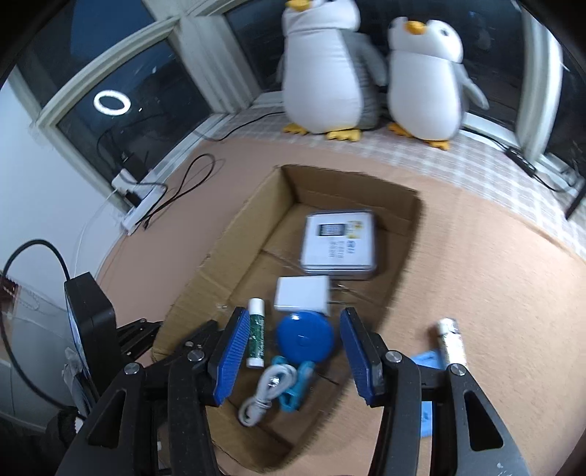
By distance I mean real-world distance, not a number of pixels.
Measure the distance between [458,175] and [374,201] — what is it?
160 mm

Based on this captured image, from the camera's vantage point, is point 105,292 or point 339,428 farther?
point 105,292

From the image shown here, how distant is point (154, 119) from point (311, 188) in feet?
1.652

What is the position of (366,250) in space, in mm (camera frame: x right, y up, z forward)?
(65, 3, 197)

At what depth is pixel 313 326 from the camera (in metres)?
0.181

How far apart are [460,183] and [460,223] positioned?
0.234ft

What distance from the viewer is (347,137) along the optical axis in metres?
0.332

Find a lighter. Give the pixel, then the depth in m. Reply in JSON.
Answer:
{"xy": [452, 341], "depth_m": 0.151}

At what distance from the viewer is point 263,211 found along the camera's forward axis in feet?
0.837

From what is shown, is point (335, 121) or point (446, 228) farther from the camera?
point (335, 121)

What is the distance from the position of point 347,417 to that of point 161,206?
0.473 m

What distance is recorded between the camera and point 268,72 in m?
0.461

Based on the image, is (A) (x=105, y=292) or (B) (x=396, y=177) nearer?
(B) (x=396, y=177)

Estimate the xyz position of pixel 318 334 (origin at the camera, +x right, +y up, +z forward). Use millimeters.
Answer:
(20, -67, 179)

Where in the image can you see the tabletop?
(494, 286)

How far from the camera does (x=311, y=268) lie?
208 mm

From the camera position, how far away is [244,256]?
25.5 centimetres

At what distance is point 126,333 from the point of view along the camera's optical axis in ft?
0.594

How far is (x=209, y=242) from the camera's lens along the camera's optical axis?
1.031 ft
